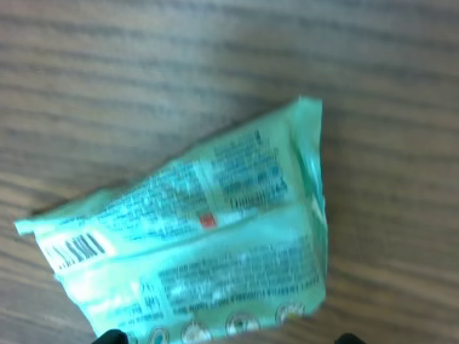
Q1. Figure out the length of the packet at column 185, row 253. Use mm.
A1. 106 millimeters

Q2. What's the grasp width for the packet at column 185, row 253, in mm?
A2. 72 millimeters

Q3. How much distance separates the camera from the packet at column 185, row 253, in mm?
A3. 147 millimeters

